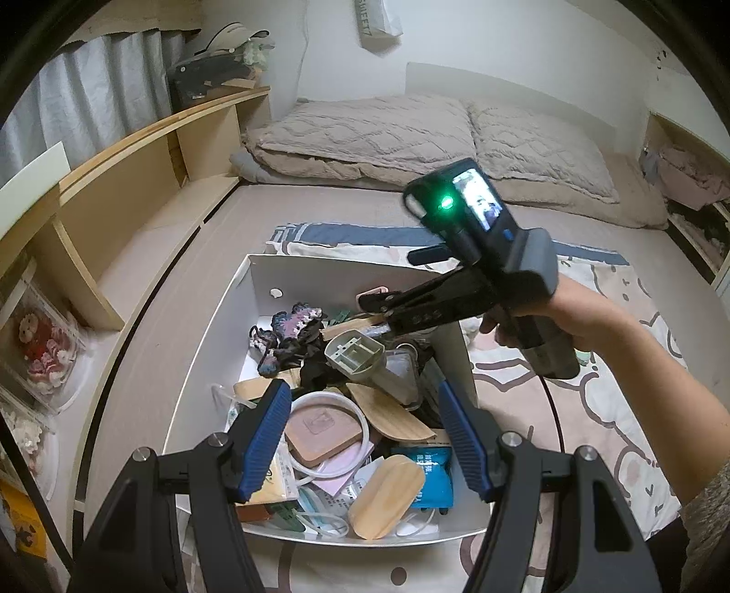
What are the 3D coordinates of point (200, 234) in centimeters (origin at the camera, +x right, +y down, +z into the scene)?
(-40.3, -19.5, 59.2)

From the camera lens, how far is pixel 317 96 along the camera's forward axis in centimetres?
87.8

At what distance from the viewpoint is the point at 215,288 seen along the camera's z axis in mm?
468

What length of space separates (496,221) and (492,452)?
0.533 feet

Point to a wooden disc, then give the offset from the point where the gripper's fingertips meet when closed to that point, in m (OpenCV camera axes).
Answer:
(388, 497), offset (0.023, 0.123, 0.070)

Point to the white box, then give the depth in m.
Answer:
(208, 365), 0.249 m

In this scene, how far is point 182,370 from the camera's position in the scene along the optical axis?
0.351m

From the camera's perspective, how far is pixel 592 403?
307 millimetres

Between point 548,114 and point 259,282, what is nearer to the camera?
point 259,282

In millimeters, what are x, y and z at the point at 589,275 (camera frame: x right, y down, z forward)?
(525, -85, 487)

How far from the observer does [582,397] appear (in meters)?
0.318

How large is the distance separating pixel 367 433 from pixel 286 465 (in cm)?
8.0

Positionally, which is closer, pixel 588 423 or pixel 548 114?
pixel 588 423

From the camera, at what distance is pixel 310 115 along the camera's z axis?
2.440 ft

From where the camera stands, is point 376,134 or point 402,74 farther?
point 402,74

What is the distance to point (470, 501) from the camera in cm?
19.1

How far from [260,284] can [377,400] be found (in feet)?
0.761

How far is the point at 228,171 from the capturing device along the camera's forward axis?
79.9 centimetres

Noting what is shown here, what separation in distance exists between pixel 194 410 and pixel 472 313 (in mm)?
249
